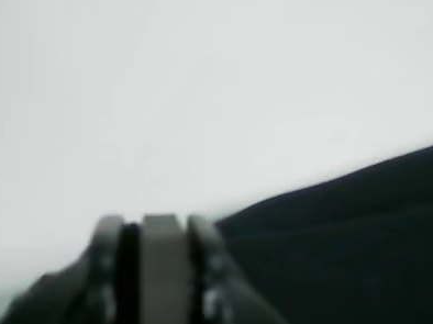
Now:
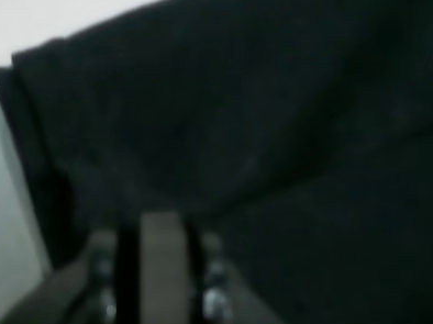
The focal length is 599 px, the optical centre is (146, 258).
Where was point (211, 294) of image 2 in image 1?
on the gripper
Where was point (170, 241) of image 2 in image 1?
on the gripper
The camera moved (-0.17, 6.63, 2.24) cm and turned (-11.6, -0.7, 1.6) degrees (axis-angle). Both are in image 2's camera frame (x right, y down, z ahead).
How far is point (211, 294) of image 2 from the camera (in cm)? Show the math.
In image 1: it moves with the camera, so can't triangulate
Depth ~ 9.6 cm
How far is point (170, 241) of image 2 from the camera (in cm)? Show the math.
In image 1: it moves with the camera, so can't triangulate
Depth ~ 10.4 cm
